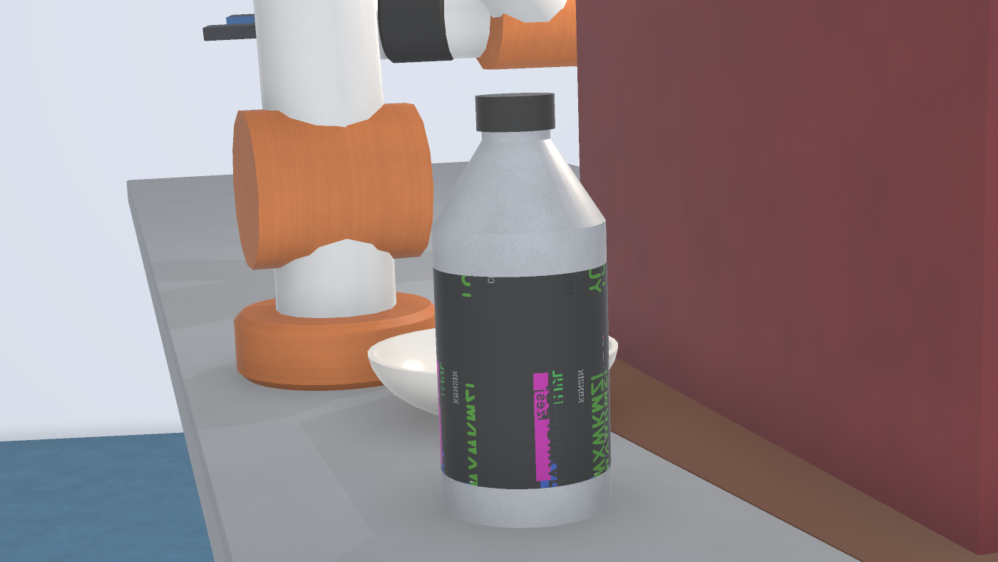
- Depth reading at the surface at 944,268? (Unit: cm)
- Seen from the camera, the surface at 944,268 lies at a depth of 52.4 cm.
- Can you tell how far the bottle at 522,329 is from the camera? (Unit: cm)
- From the viewpoint of this photo, the bottle at 522,329 is 55.2 cm away.
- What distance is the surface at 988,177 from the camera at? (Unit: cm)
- Measured from the camera, the surface at 988,177 is 49.8 cm away.
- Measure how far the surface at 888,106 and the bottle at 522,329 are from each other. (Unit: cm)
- In the real scene, the surface at 888,106 and the bottle at 522,329 are separated by 15.6 cm, point to point.
